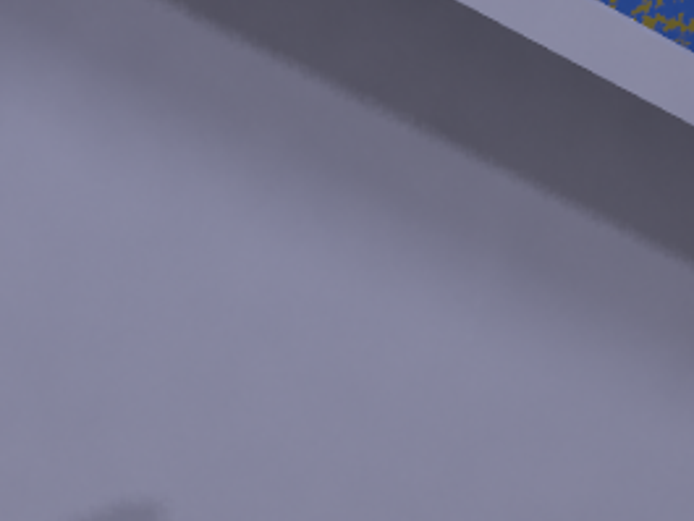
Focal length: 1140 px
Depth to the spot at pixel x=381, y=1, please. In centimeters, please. Somewhere near 15 cm.
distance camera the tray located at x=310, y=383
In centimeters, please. The camera is 18 cm from the tray located at x=310, y=383.
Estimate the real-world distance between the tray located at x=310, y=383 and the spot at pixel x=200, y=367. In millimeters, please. They're about 17 mm apart.
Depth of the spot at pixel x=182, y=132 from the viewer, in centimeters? The spot at pixel x=182, y=132 sits about 16 cm away.
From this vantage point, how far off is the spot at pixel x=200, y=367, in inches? 7 in from the camera.
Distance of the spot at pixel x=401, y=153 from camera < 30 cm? yes
